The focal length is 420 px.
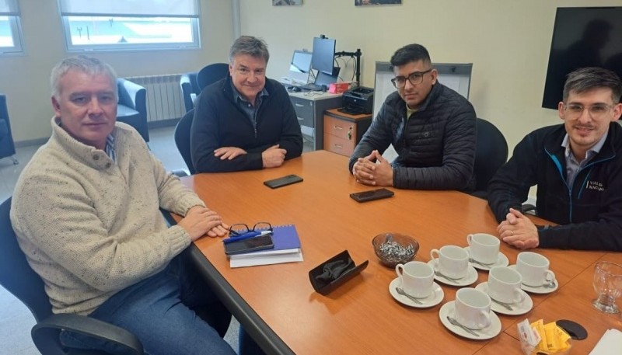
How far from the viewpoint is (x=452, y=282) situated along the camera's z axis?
1.09 metres

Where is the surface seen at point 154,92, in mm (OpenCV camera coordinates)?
(-2158, -1168, 5797)

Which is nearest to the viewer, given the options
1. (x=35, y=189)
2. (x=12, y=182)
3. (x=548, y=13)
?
(x=35, y=189)

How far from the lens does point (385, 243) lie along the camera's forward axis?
1244 mm

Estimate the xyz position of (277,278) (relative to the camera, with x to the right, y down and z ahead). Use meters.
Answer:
(-0.09, 0.28, 1.15)

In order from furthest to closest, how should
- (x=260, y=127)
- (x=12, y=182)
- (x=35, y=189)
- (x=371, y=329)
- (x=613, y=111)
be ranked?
(x=12, y=182) > (x=260, y=127) > (x=613, y=111) > (x=35, y=189) > (x=371, y=329)

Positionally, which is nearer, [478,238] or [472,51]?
[478,238]

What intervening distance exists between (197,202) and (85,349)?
59cm

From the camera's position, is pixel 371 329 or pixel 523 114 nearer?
pixel 371 329

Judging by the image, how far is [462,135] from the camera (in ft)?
6.21

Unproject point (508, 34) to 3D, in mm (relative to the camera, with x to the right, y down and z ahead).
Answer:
(1464, -1063, 3125)

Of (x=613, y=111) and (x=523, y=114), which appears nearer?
(x=613, y=111)

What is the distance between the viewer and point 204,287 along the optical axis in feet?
5.01

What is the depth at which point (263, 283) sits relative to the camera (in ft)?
3.69

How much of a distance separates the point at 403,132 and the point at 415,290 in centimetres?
118

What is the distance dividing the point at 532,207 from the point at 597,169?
1.00 feet

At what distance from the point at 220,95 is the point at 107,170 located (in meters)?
0.90

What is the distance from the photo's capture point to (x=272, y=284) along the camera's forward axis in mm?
1120

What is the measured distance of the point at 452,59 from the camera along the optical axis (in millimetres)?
3535

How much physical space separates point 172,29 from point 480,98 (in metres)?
4.41

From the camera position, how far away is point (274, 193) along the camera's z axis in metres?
1.74

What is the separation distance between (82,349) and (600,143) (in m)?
1.74

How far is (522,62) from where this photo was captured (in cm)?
309
